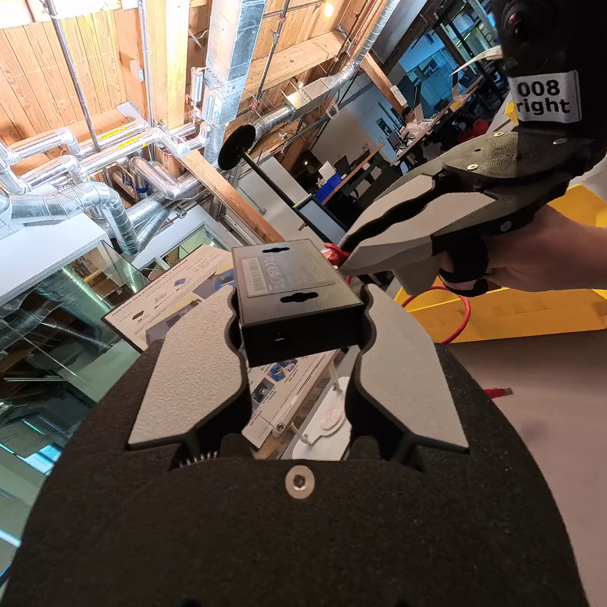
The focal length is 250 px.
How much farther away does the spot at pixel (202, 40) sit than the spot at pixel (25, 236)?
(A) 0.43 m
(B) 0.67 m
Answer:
(B) 0.67 m
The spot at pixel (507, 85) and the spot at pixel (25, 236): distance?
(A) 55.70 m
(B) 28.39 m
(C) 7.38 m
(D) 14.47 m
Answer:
(C) 7.38 m
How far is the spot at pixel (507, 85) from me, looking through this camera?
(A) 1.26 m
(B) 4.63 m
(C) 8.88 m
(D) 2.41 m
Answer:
(B) 4.63 m
